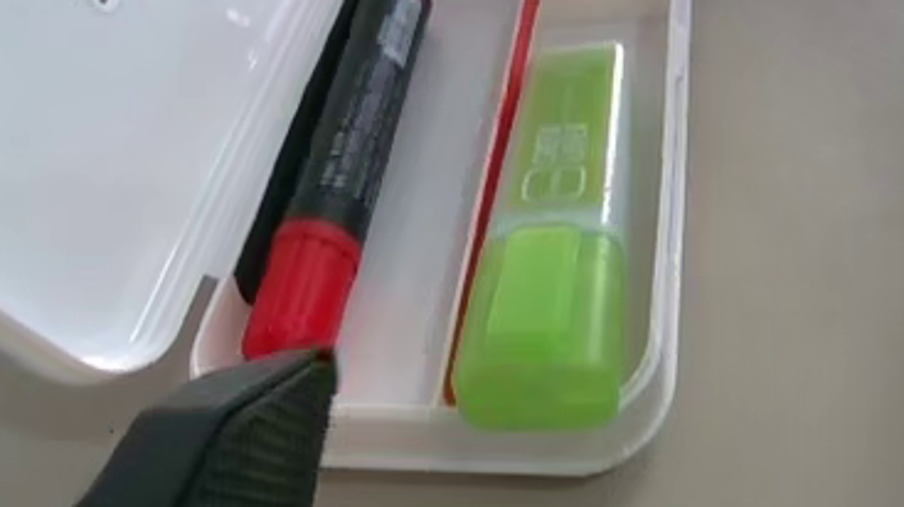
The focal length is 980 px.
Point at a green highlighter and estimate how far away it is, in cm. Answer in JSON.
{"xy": [540, 358], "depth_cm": 15.7}
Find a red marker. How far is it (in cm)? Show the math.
Position in the image: (316, 254)
Endpoints: (309, 157), (379, 178)
Span in the image = √((379 - 309)² + (178 - 157)²) = 73 px
Physical span ≈ 1.5 cm
Depth = focal length · physical span / span in the image = 980 · 1.5 / 73 = 20.1 cm
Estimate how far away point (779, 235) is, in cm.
20.3
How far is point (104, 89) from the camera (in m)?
0.187
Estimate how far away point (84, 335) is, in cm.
16.8
